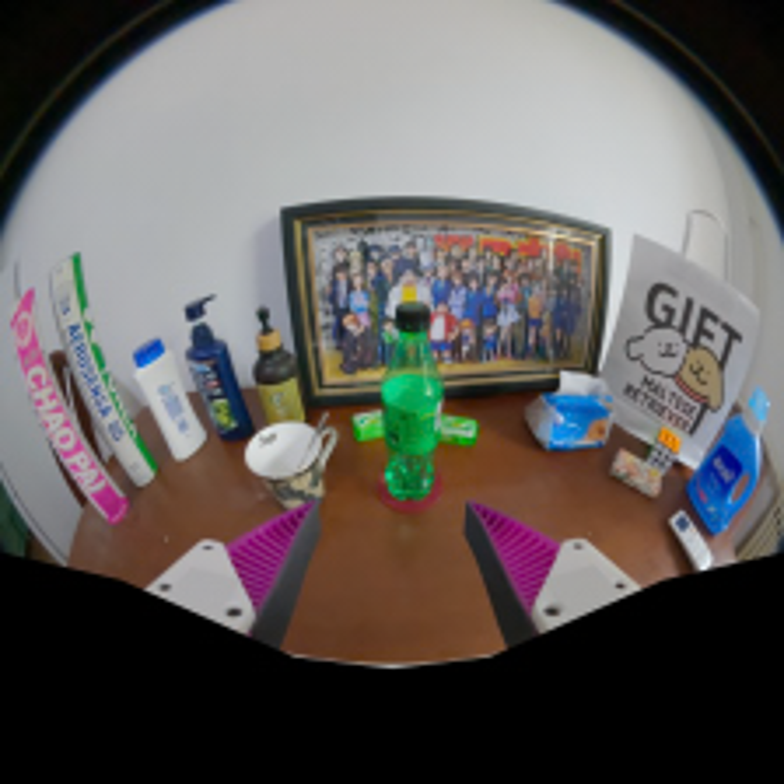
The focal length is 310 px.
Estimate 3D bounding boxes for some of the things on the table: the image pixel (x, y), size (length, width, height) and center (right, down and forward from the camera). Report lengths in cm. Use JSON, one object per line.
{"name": "white patterned mug", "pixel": [292, 460], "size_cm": [16.4, 10.0, 9.5], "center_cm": [-10.8, 8.4, 39.5]}

